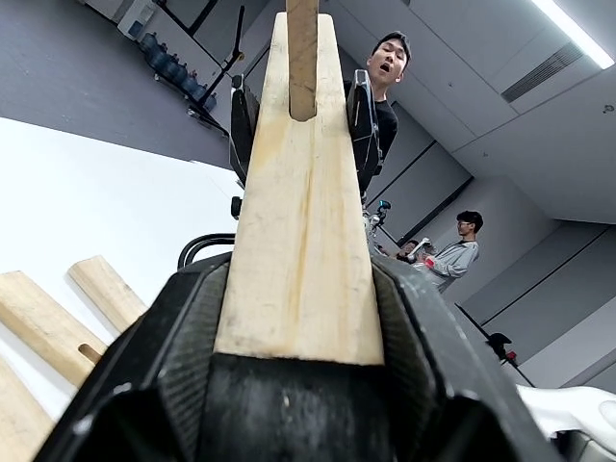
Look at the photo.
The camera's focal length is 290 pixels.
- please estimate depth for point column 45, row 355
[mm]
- Roughly 246 mm from the viewpoint.
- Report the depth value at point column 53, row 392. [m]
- Close to 0.238 m.
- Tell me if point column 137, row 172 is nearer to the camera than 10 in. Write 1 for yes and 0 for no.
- 0
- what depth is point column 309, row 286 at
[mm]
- 77 mm from the camera.
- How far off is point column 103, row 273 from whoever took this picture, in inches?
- I'd estimate 13.1 in.
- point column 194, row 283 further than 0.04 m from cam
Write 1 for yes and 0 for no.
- 1
